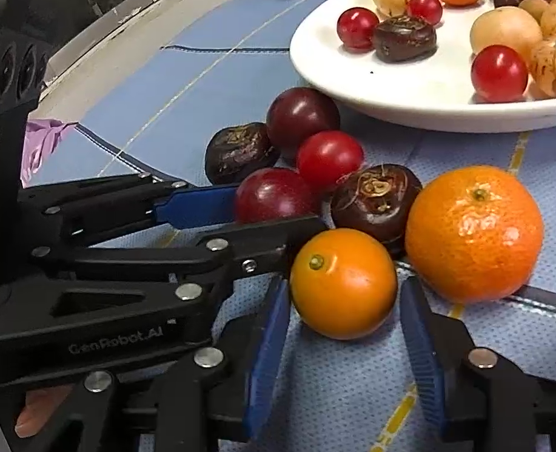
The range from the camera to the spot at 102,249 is 4 inches.
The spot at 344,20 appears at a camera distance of 9 inches.
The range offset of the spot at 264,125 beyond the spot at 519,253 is 5 inches.
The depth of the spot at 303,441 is 5 inches.
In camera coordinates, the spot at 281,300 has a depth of 4 inches.
